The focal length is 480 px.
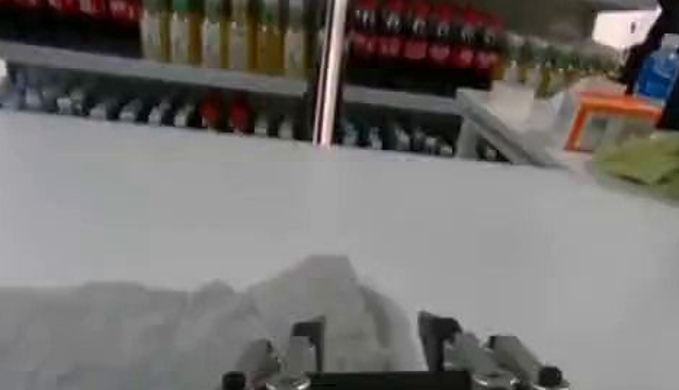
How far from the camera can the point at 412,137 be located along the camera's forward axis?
4.852ft

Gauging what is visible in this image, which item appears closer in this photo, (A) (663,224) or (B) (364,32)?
(A) (663,224)

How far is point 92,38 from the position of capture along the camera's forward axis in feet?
4.236

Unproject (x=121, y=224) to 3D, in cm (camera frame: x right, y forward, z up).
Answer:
(-17.2, 38.8, -2.4)

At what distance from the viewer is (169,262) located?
1.137 feet

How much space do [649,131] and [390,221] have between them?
61.6 centimetres

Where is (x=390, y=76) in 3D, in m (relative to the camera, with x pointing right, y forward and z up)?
(0.147, 1.391, 0.335)

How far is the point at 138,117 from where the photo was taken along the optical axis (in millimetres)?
1392

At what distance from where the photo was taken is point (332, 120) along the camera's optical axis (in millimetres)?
1291

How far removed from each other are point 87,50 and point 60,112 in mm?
190

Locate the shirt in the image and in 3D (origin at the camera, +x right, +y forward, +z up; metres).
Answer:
[111, 345], at (-0.125, 0.264, -0.082)

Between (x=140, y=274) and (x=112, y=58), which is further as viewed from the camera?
(x=112, y=58)

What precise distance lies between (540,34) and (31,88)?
1.628 meters

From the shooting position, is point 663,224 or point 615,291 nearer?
point 615,291

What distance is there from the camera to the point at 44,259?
0.332 m

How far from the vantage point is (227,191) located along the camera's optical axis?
0.469 m

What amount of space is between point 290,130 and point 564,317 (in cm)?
115.8

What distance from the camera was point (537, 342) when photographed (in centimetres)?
31.5
